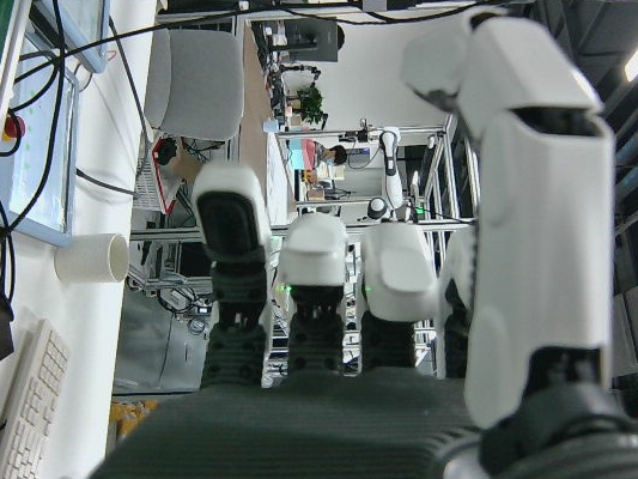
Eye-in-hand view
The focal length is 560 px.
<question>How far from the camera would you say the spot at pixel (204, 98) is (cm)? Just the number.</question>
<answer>175.1</answer>
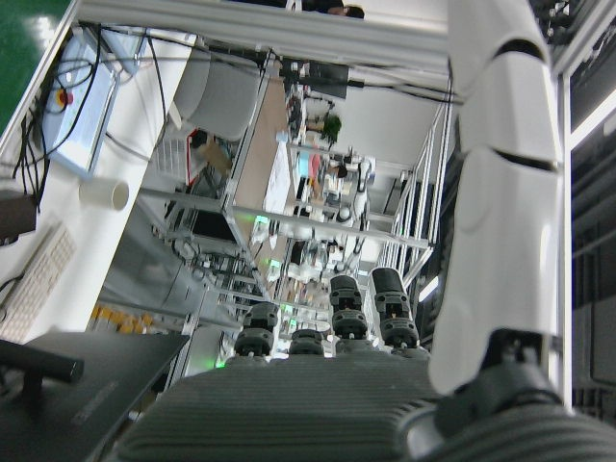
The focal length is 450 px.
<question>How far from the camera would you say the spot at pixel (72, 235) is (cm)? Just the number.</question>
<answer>104.6</answer>
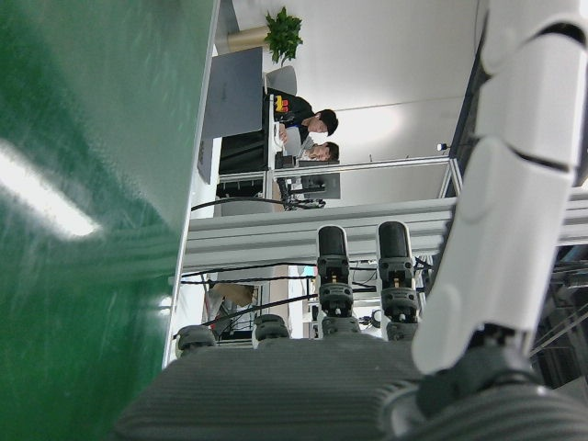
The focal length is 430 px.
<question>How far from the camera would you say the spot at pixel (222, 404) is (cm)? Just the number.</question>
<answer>9.5</answer>
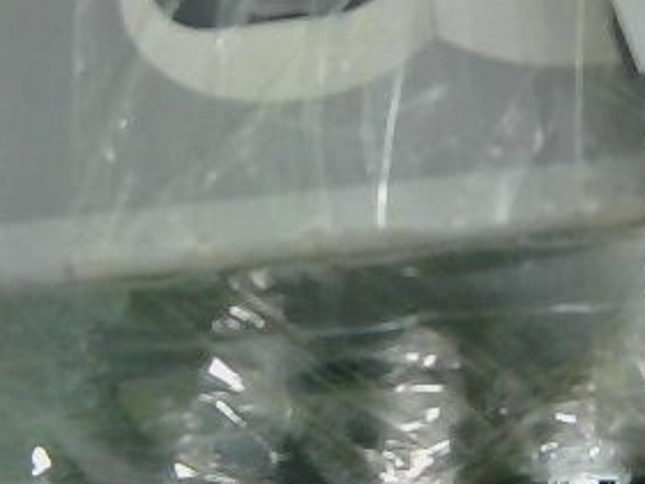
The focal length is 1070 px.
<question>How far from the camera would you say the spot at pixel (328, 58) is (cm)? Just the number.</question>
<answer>17.0</answer>
